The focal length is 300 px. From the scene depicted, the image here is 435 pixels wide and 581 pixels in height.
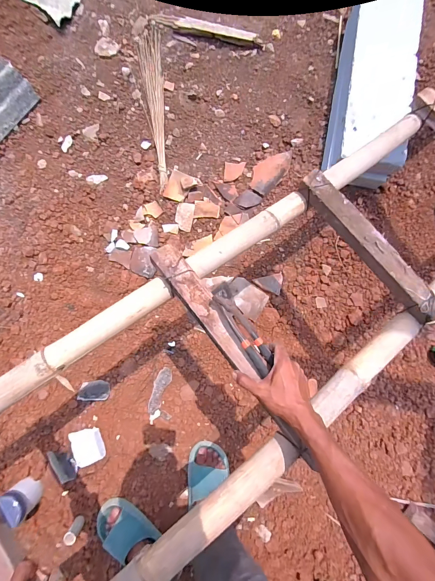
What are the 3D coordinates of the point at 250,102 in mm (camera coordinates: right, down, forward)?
(118, -667, 1053)

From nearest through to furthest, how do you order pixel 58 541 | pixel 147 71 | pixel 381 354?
pixel 381 354, pixel 58 541, pixel 147 71

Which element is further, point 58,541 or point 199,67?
point 199,67

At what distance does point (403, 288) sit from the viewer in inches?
23.95

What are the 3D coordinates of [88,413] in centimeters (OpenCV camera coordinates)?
(-41.0, 39.0, 94.5)

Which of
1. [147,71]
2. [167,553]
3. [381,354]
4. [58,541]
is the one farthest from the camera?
[147,71]

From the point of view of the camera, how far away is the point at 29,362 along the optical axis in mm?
532

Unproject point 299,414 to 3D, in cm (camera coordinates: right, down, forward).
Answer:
(12.5, 18.8, 45.0)

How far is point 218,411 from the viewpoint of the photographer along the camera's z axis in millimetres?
965

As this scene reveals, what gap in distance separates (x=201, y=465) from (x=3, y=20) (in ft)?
5.244

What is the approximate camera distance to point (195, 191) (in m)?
1.020

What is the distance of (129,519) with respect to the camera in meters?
0.888

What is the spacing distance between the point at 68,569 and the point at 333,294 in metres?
1.197

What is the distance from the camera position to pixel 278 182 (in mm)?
1048

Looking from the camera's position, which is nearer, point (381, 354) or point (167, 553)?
point (167, 553)

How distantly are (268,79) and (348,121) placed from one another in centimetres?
35.3

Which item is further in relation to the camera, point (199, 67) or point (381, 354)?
point (199, 67)

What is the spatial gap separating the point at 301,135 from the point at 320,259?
0.449 m

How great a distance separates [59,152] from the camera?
100.5 centimetres

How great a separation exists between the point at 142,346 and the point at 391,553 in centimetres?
78.9

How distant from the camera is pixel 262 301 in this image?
0.994 metres

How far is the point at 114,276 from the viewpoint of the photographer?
970 mm

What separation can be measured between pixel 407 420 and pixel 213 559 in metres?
0.765
